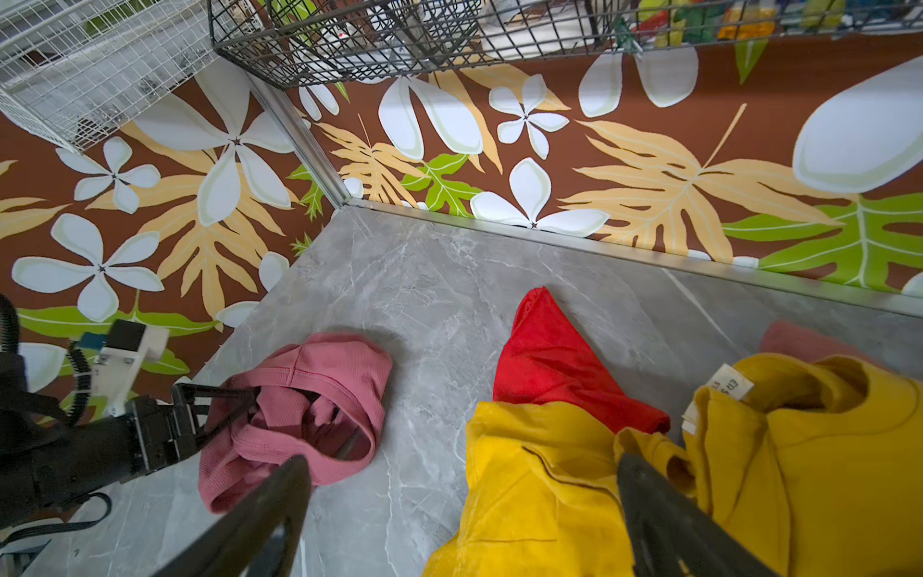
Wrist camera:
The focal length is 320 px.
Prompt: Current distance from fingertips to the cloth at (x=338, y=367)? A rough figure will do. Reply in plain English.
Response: Estimated at 344 mm.

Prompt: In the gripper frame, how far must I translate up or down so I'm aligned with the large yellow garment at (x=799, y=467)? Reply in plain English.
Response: It's 54 mm down.

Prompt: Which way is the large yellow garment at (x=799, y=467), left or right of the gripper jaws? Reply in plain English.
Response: Pretty sure it's right.

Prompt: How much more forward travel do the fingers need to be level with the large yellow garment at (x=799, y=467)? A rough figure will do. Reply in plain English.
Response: About 38 mm along the axis.

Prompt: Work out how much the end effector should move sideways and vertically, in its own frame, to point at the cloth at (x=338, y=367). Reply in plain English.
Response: Go 148 mm left and 176 mm down.

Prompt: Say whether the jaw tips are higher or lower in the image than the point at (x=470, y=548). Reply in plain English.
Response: The jaw tips are higher in the image.

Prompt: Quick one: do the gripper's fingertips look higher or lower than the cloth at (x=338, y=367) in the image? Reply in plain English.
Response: The gripper's fingertips are lower in the image.

